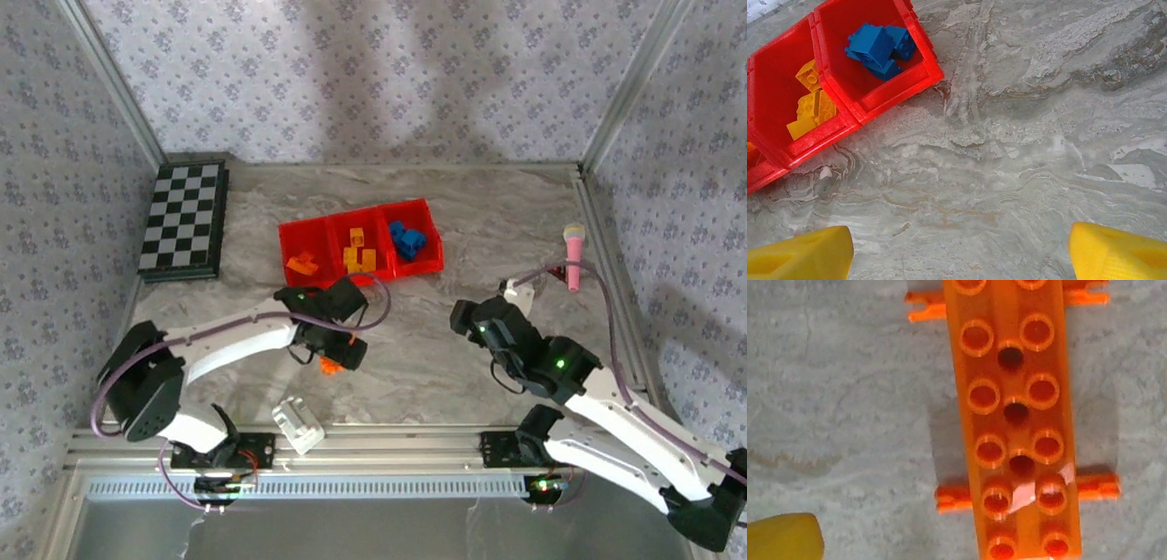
Still short of the long orange lego near (x=1014, y=402) after the jaws advance 0.1 meters straight ahead?
Options: Yes | No
-> No
Relative to my fingertips, how far to the side is the long orange lego near (x=1014, y=402)?
-> left by 0.005 meters
